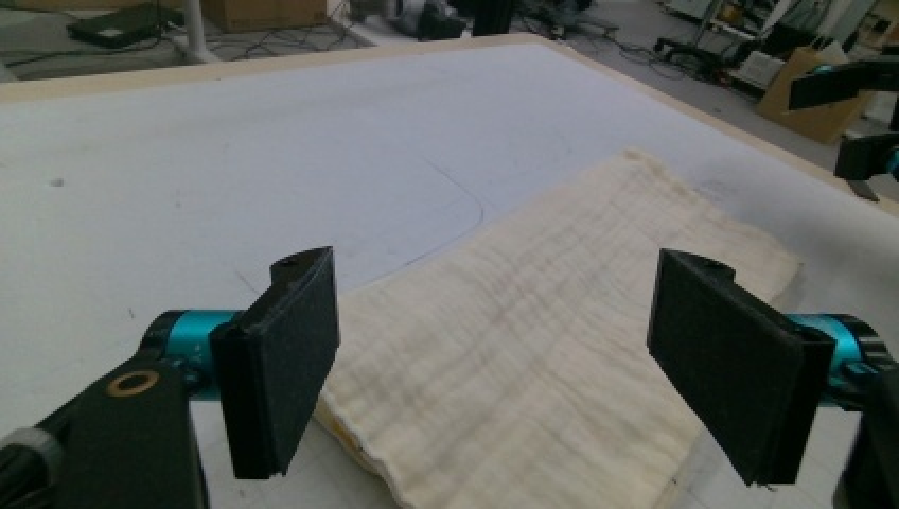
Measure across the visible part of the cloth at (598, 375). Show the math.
Physical size ≈ 13.6 cm
Opposite edges: (423, 265), (697, 438)
Size in the image = √((697 − 423)² + (438 − 265)²) = 324 px
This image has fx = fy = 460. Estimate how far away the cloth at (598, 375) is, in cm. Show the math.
Distance = focal length × physical size ÷ size in the image = 460 × 13.6 ÷ 324 = 19.3 cm
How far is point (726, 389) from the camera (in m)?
0.074
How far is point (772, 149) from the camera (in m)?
0.483
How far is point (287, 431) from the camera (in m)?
0.072
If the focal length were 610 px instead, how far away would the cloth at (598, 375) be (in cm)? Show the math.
Distance = focal length × physical size ÷ size in the image = 610 × 13.6 ÷ 324 = 25.6 cm
